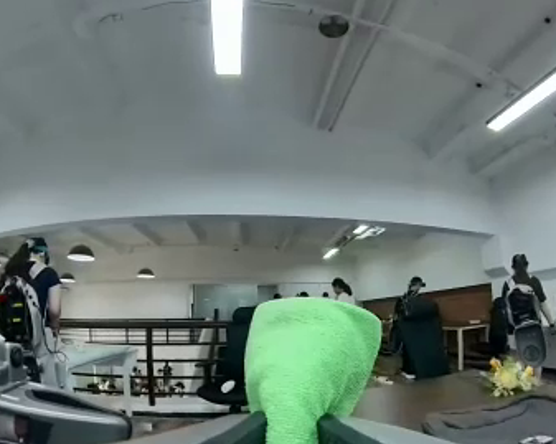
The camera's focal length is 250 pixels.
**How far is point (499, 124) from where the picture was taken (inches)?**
Approximately 78.8 in.

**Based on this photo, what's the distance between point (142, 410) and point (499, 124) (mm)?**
I'd say 4492 mm.

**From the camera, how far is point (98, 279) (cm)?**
It's 435.7 cm away.

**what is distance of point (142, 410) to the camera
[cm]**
Close to 181.2 cm.

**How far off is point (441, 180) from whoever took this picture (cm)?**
Close to 320.2 cm.

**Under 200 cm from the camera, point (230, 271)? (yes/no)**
no

